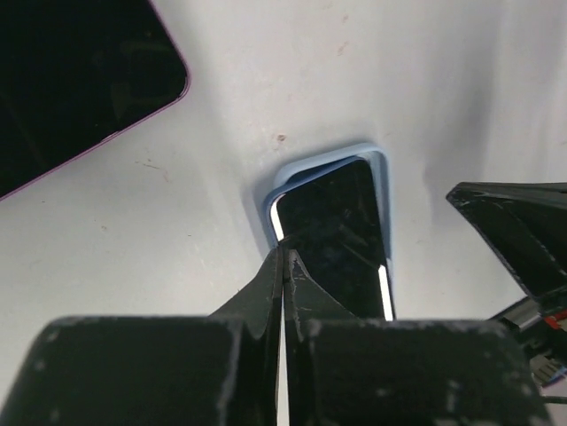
Q: Give me the depth of the spot at (198, 90). Use centimetres.
A: It's about 16.7cm away.
Q: What's the depth of the spot at (408, 58) in this frame? Use centimetres.
A: Estimated at 20.7cm.
Q: farther from camera: the spot at (391, 245) or the spot at (179, 270)?
A: The spot at (391, 245) is deeper.
Q: How far is the spot at (120, 194) from where the picture was taken? Use centimetres.
A: Estimated at 16.9cm.
Q: Tell me the distance from the camera to the spot at (218, 82). Use centimetres.
A: Roughly 16.9cm from the viewpoint.
